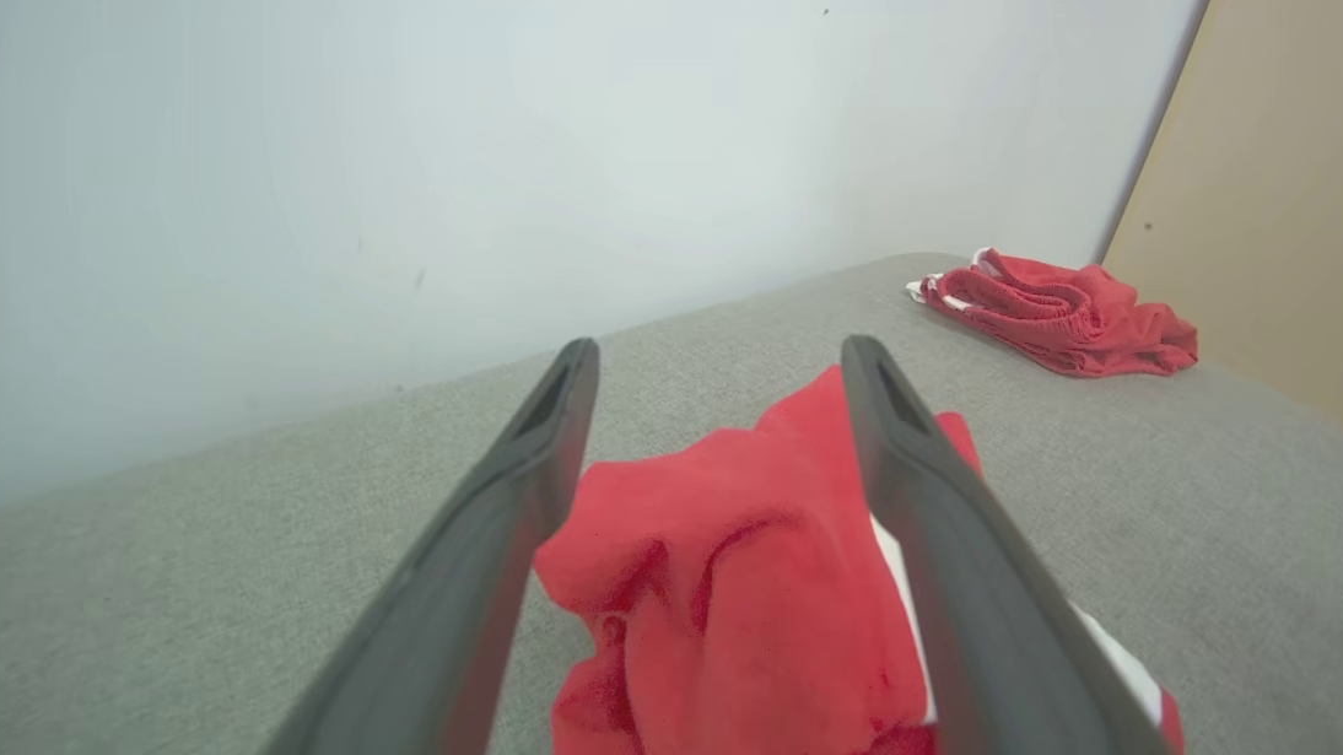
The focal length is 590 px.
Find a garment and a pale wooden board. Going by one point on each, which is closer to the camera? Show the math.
Garment: at (1058, 311), depth ≈ 40.4 cm
Pale wooden board: at (1315, 194), depth ≈ 86.9 cm
Comparison: 40.4 < 86.9
Closer to the camera: garment
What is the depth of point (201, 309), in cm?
37.0
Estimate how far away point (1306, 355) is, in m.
0.916
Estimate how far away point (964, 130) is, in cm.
78.1
